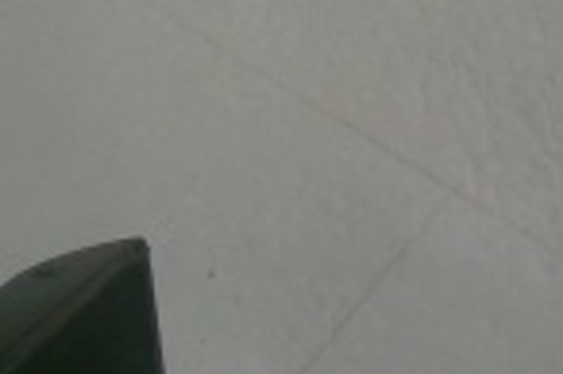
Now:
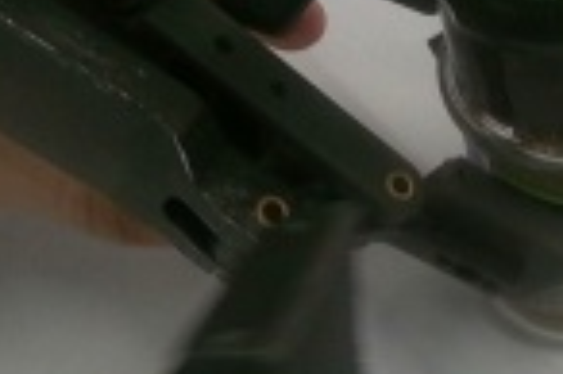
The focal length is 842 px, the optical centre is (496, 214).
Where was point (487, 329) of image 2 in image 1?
out of view
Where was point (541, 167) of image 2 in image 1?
out of view
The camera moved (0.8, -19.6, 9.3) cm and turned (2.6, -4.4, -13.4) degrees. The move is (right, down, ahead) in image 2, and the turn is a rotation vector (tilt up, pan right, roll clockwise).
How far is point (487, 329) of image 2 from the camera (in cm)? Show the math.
In image 1: out of view, so can't triangulate
Depth by eye ≈ 19.8 cm
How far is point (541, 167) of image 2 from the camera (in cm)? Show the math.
In image 1: out of view, so can't triangulate
Depth by eye ≈ 13.2 cm
